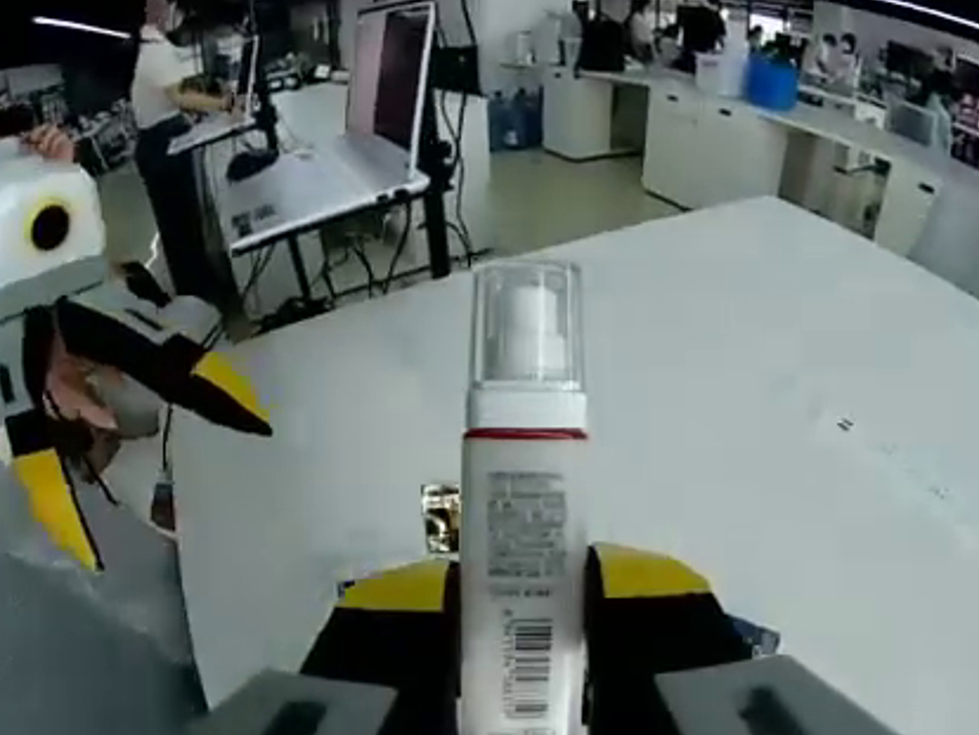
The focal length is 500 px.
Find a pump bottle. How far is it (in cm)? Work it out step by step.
Location: (526, 523)
Endpoints: (462, 508), (585, 511)
Span in the image = √((585 - 462)² + (511 - 508)²) = 123 px
Physical span ≈ 2.6 cm
Depth = focal length · physical span / span in the image = 500 · 2.6 / 123 = 10.6 cm
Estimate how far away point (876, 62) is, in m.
3.371
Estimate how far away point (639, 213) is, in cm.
273.8
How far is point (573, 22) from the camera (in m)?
3.211
